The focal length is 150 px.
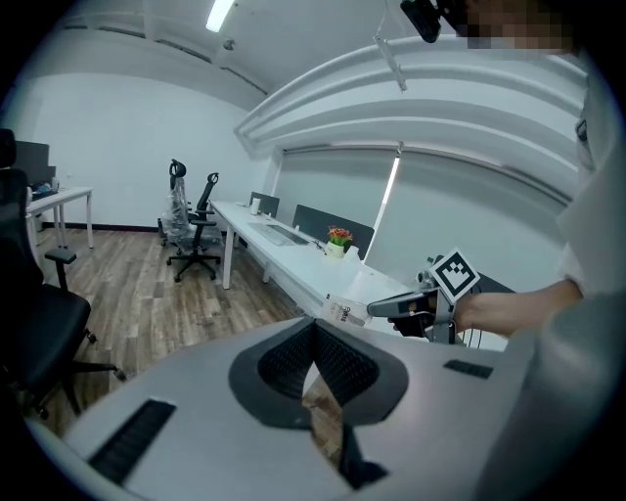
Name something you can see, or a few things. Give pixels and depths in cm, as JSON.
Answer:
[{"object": "wrapper", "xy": [344, 312], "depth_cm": 26.4}]

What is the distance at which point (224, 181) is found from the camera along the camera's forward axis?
231.5cm

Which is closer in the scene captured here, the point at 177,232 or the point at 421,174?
the point at 421,174

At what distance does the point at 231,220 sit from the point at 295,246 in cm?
60.2

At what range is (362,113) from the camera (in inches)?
39.63

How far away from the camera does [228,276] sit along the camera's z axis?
4.455 feet

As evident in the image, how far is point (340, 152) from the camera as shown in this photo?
143.4 cm

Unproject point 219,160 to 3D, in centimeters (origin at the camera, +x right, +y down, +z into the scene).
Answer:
(-161.6, -150.7, 212.2)

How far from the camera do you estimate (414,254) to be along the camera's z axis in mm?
989

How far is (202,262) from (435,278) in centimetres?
190.6

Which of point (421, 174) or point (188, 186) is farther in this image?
point (188, 186)

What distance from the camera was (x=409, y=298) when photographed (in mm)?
211

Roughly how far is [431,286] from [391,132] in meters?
1.308

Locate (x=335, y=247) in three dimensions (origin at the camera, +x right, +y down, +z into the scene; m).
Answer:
(0.149, 0.000, 0.949)

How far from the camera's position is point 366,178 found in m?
1.252

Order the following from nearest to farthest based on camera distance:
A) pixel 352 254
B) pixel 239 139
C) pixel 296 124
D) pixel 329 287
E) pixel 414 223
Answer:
1. pixel 329 287
2. pixel 352 254
3. pixel 414 223
4. pixel 296 124
5. pixel 239 139

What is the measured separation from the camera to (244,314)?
115.8cm

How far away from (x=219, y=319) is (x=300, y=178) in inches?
71.65
